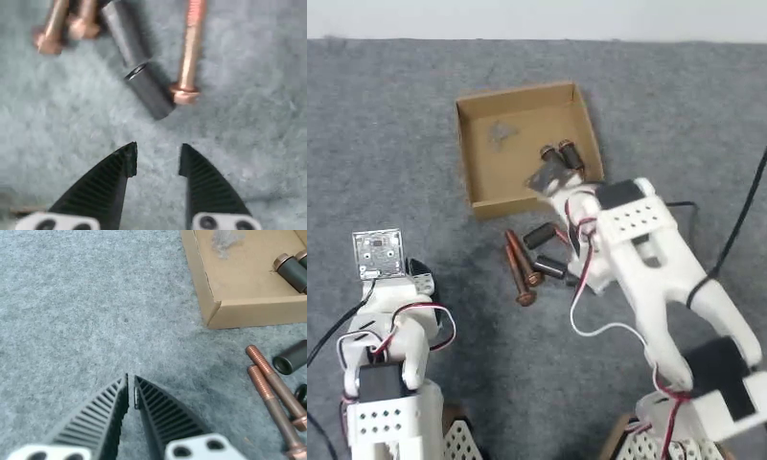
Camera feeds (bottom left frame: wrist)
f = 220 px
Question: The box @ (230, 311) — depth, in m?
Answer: It's roughly 0.167 meters from the lens.

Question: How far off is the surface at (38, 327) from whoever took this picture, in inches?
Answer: Close to 7.6 inches.

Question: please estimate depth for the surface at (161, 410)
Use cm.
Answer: About 9.5 centimeters from the camera.

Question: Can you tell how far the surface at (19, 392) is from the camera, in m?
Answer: That's 0.168 meters.

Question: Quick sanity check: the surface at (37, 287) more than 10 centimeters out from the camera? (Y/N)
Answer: Y

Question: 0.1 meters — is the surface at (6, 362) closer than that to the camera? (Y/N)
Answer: N

